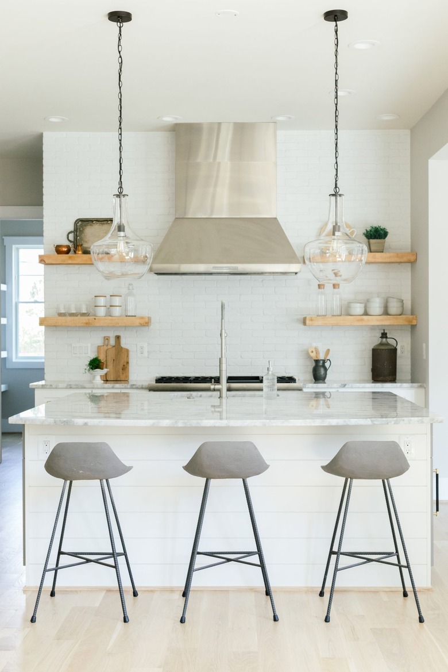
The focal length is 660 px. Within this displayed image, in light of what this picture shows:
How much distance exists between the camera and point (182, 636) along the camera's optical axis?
291 cm

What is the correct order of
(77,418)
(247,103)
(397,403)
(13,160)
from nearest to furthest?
1. (77,418)
2. (397,403)
3. (247,103)
4. (13,160)

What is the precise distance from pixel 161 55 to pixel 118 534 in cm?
283

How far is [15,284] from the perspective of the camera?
8.30m

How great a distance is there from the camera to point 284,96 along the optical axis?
4793mm

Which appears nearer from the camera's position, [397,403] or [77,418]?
[77,418]

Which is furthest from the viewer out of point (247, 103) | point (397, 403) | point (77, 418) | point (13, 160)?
point (13, 160)

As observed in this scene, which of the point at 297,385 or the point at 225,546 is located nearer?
the point at 225,546

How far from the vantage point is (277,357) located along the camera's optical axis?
18.7ft

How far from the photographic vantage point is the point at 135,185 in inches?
223

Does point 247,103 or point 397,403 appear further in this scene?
point 247,103

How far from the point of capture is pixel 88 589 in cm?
343

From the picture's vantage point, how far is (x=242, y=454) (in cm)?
306

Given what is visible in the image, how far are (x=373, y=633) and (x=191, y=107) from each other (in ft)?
12.6

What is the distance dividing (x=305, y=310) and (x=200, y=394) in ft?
5.94

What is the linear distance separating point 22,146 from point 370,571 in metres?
4.70

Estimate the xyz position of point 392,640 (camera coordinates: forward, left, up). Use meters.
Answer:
(2.87, -0.73, -1.33)

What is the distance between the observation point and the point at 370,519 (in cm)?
345

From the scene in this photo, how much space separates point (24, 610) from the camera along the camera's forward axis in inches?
125

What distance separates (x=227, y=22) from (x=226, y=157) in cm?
186

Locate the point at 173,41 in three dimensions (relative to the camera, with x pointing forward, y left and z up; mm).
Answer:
(3830, 296, 1712)

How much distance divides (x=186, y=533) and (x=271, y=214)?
2935mm

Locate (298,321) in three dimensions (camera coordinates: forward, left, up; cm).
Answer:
(569, -65, 12)
